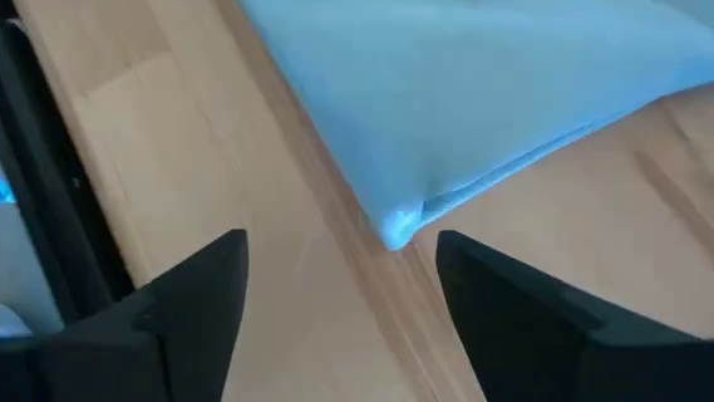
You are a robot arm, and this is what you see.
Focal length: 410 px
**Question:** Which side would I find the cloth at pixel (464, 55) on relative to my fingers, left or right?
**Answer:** right

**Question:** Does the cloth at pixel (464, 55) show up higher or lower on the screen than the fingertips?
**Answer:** higher

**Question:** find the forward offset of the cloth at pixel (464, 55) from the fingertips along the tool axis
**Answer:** 4.9 cm

